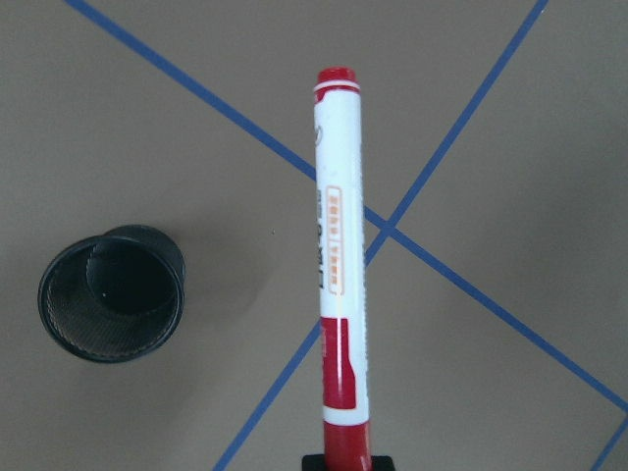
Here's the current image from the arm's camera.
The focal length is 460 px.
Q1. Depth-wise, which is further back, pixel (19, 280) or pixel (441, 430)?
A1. Pixel (441, 430)

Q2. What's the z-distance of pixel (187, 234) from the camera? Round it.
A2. 41 centimeters

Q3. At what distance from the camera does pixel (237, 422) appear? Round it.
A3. 45 centimeters

